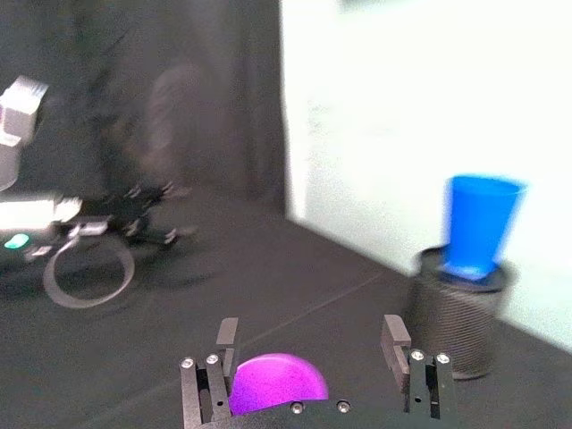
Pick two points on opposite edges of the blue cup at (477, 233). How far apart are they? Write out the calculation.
Actual size: about 10.0 cm
Opposite edges: (469, 278), (489, 177)
Size in pixels = sqrt((489 - 469)^2 + (278 - 177)^2) = 103 px
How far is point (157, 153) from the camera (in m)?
0.867
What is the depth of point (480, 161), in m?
0.648
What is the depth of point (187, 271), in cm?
51.3
